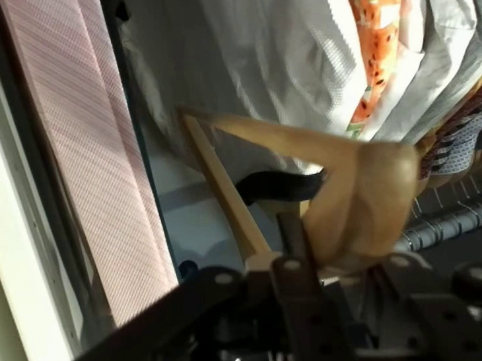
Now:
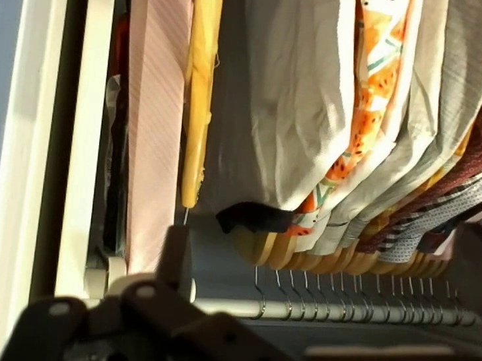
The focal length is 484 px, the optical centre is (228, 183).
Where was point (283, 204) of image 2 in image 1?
[306, 169]
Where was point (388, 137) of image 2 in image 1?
[412, 49]
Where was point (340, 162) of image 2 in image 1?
[361, 102]
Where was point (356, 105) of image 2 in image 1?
[358, 22]
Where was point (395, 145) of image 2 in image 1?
[424, 55]
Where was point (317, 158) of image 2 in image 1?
[331, 112]
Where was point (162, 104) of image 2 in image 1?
[104, 183]
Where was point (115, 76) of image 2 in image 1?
[27, 155]
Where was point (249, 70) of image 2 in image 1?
[205, 16]
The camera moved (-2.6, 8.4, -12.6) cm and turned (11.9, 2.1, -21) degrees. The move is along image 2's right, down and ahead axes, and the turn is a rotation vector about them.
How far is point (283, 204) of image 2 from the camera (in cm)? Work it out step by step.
In image 1: (306, 169)
Lens distortion: small
Without the rotation = (306, 169) rotated by (-11.9, -2.1, 21) degrees = (271, 294)
Disparity in y = 294 − 204 = 90 px
Pixels from centre = 294 − 183 = 111 px
Depth = (focal length × move down − pixels from centre × move ahead) / disparity = (484 × 8.4 − 111 × (-12.6)) / 90 = (4065.6 − (-1398.6)) / 90 = 5464.2 / 90 = 60.7 cm
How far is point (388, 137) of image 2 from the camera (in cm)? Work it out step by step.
In image 1: (412, 49)
Lens distortion: small
Without the rotation = (412, 49) rotated by (-11.9, -2.1, 21) degrees = (405, 220)
Disparity in y = 220 − 137 = 83 px
Pixels from centre = 220 − 183 = 37 px
Depth = (focal length × move down − pixels from centre × move ahead) / disparity = (484 × 8.4 − 37 × (-12.6)) / 83 = (4065.6 − (-466.2)) / 83 = 4531.8 / 83 = 54.6 cm
